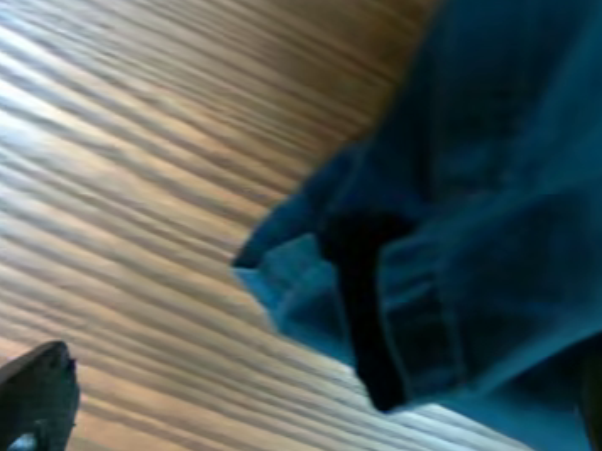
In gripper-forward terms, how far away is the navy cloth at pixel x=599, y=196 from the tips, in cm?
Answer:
6.5 cm along the approach axis.
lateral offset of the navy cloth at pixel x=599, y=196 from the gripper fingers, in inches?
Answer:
About 3.0 in to the right, I think.
